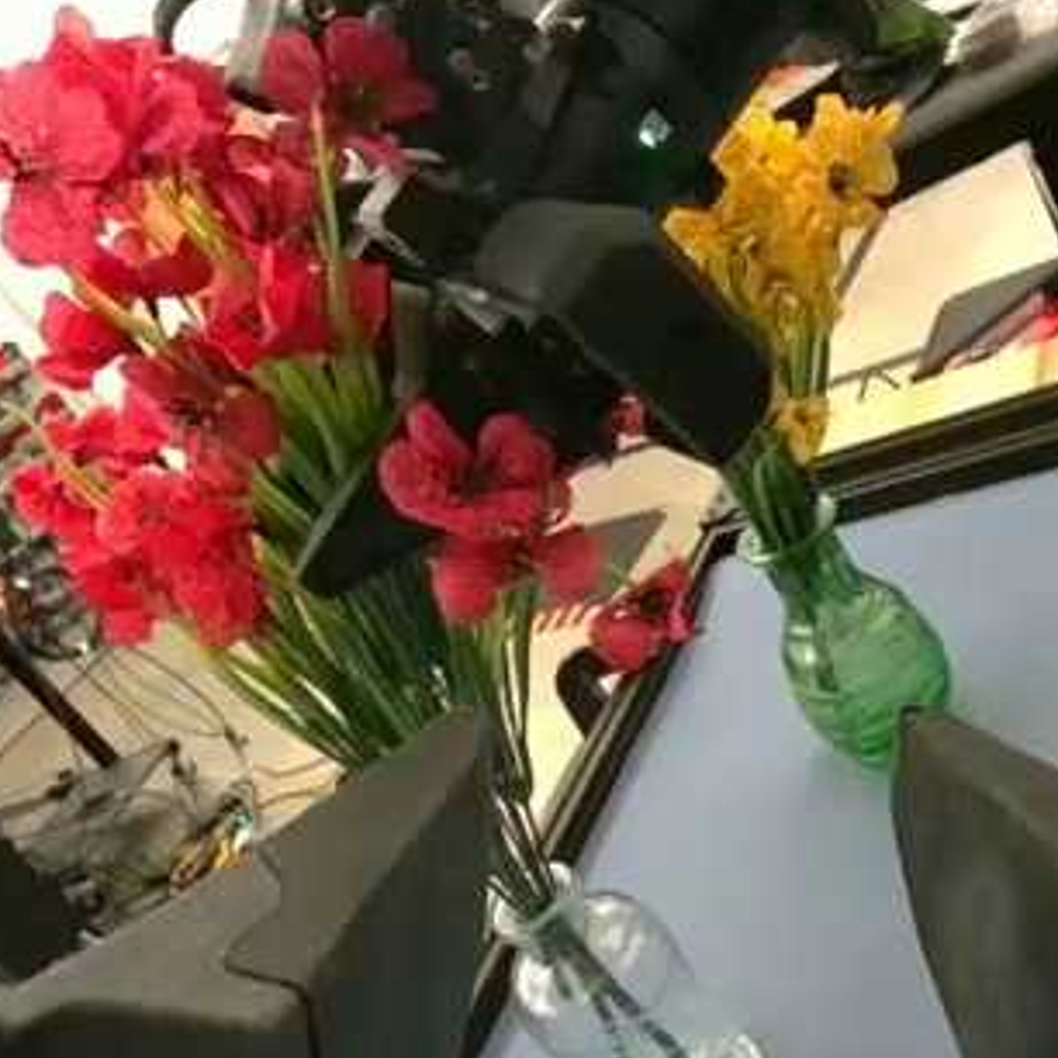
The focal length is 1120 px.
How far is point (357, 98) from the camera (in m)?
0.228
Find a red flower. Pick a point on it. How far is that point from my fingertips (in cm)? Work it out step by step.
Where the fingertips would meet: pixel (698, 756), depth ~ 11.0 cm
Red flower: pixel (344, 81), depth ~ 22.5 cm
Forward = object depth - fingertip depth = 22.5 - 11.0 = 11.5 cm
Right of the fingertips ~ -6.1 cm
Down from the fingertips ~ -11.6 cm
Total distance = sqrt(forward**2 + right**2 + down**2) = sqrt(11.5**2 + (-6.1)**2 + (-11.6)**2) = 17.4 cm
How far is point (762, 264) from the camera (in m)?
0.363
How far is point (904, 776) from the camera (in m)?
0.102
